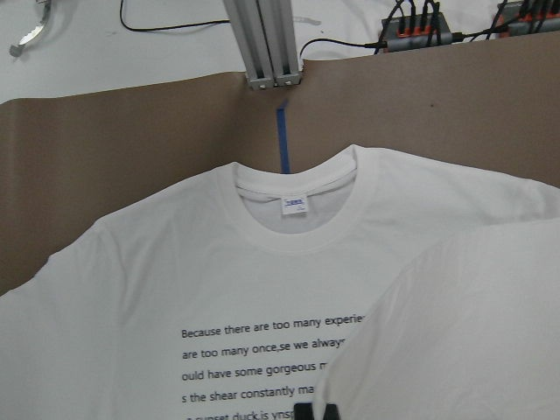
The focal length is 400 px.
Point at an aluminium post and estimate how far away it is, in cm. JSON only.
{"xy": [262, 43], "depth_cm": 43.2}
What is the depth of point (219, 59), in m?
0.657
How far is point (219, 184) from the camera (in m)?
0.498
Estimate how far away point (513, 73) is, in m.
0.490
